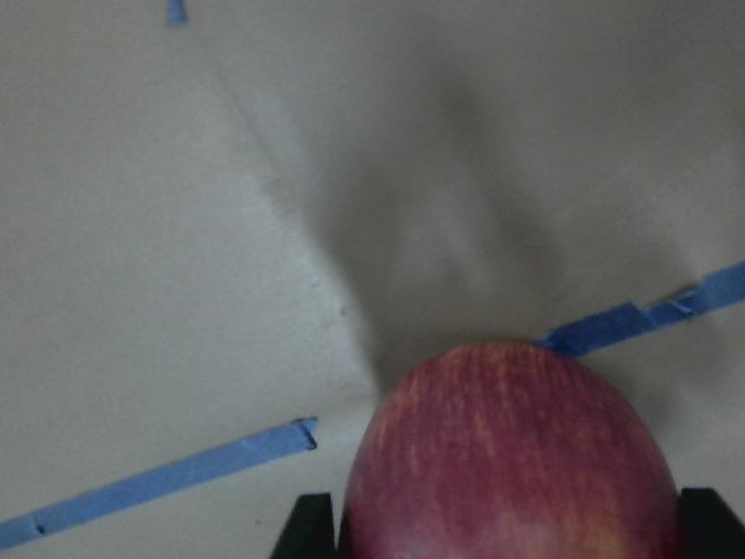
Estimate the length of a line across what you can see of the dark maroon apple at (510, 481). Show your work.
True size ≈ 6.6 cm
Edges: (350, 481), (672, 481)
Size in pixels = 672 - 350 = 322 px
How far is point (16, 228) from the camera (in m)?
0.16
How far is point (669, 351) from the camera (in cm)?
16.0
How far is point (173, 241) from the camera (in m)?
0.15
